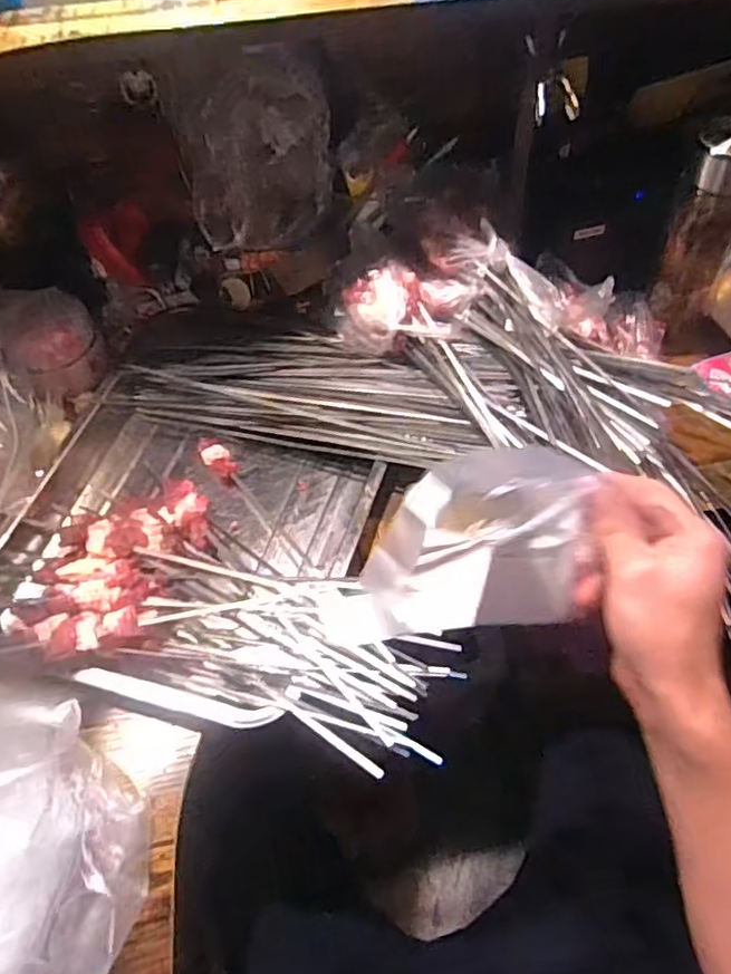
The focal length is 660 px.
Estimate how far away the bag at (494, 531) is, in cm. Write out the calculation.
Opposite edges: (370, 555), (587, 553)
Real span ~ 12.2 cm
Span in pixels = sqrt((587 - 370)**2 + (555 - 553)**2) = 217 px
Depth = focal length * real span / span in pixels = 660 * 12.2 / 217 = 37.1 cm
